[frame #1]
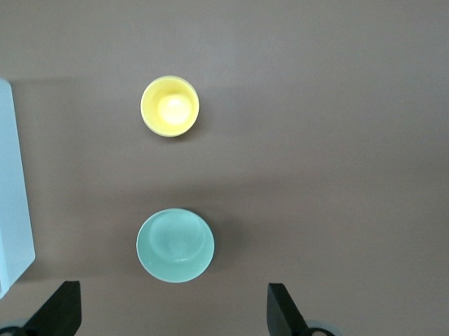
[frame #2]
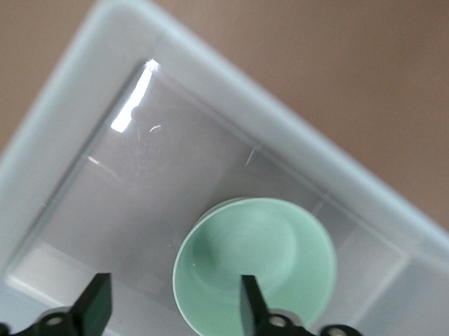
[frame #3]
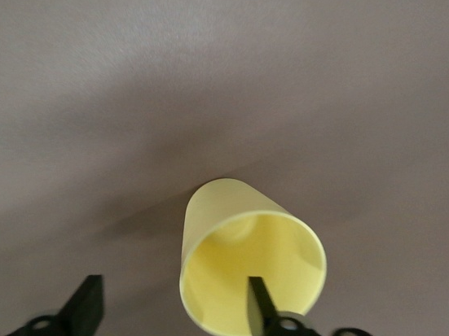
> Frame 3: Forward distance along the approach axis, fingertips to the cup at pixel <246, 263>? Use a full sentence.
Moving straight along its axis, the tool tip reaches the level of the cup at pixel <246, 263> after 5.7 cm.
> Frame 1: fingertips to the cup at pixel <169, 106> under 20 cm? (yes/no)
No.
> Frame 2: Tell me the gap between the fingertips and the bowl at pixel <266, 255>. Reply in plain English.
Distance from the fingertips to the bowl at pixel <266, 255>: 13.2 cm.
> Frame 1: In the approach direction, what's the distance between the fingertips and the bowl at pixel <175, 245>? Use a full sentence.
Depth-wise, along the approach, the bowl at pixel <175, 245> lies in front of the fingers by 36.2 cm.
